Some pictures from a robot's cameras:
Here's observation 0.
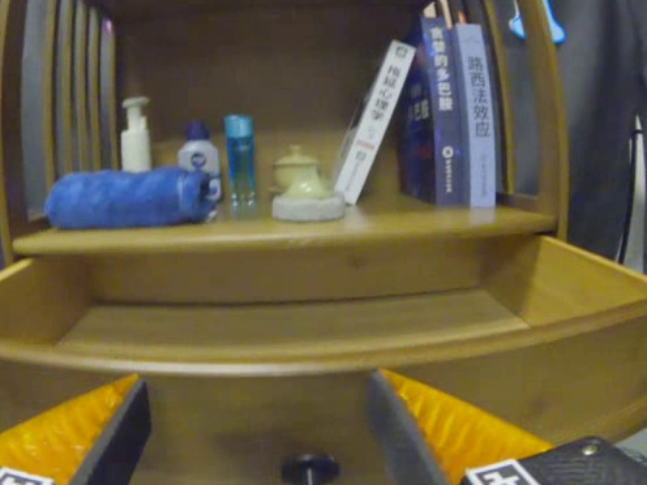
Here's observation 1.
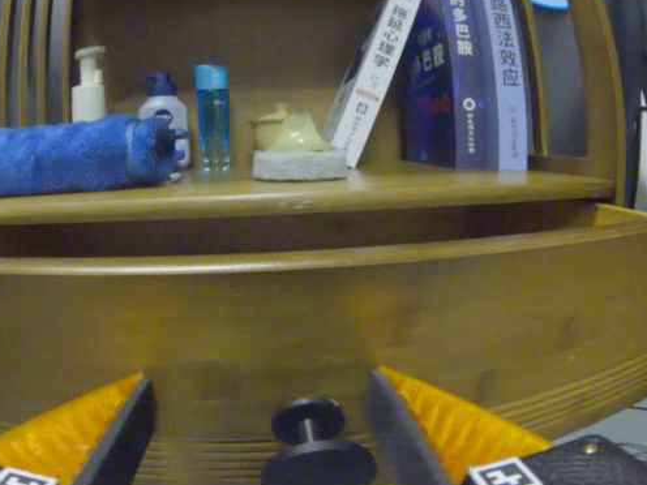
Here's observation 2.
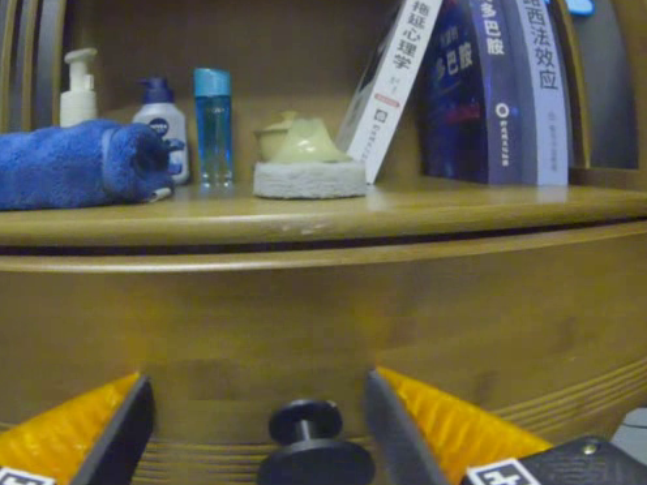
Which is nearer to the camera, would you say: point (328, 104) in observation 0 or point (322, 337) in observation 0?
Point (322, 337) in observation 0
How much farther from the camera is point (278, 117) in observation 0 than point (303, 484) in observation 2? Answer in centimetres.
53.6 cm
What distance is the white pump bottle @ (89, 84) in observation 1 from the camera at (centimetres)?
Approx. 42.6 cm
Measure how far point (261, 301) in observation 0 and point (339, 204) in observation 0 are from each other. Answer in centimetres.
Approx. 15.8 cm
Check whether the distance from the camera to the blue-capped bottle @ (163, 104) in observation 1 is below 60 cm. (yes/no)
Yes
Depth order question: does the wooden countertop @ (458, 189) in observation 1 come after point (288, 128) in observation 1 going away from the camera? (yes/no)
No
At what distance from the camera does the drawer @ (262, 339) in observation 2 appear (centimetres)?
Approx. 15.1 cm
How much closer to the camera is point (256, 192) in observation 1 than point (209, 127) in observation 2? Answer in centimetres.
16.5 cm
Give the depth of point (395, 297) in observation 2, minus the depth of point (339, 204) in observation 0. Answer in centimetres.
-27.8 cm
